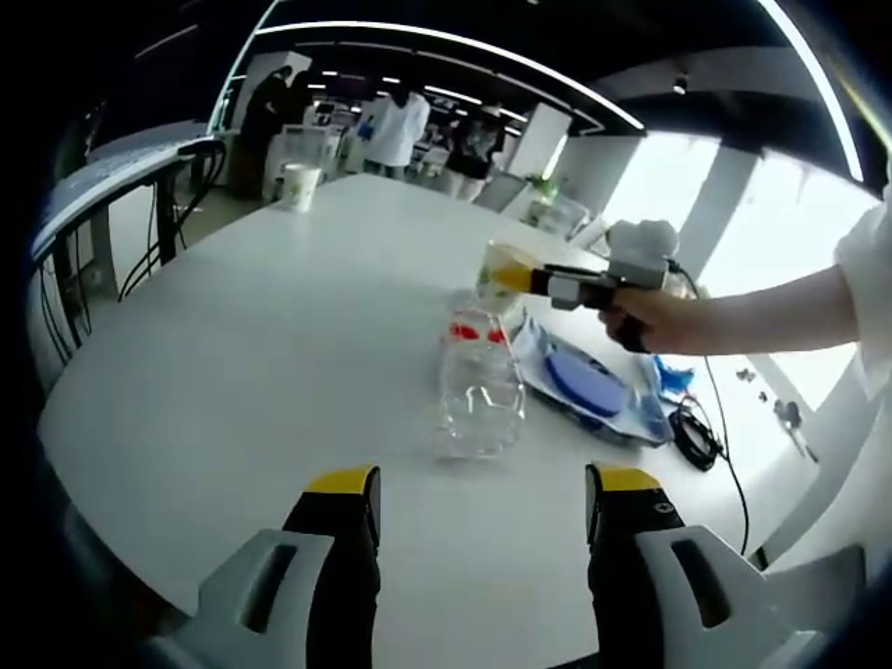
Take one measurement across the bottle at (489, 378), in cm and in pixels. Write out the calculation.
True size ≈ 5.6 cm
Edges: (441, 381), (520, 377)
Apparent size = √((520 − 441)² + (381 − 377)²) = 79 px
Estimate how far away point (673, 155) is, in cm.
260.6
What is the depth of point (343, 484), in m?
0.090
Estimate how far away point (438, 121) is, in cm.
264.5
